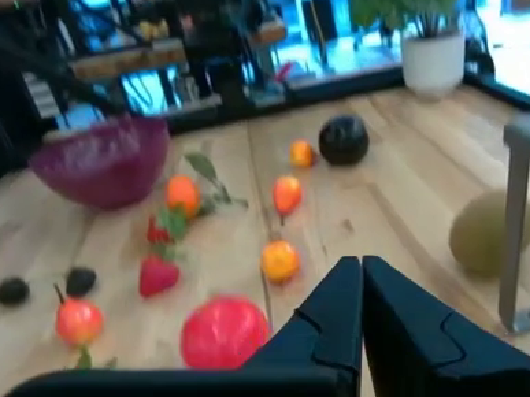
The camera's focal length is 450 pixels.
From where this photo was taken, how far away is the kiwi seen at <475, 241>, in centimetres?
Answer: 30.8 centimetres.
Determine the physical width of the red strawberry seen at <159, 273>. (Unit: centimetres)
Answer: 3.0 centimetres.
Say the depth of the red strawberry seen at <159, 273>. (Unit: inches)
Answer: 14.0 inches.
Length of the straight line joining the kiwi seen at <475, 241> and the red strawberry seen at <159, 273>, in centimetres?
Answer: 24.2 centimetres.
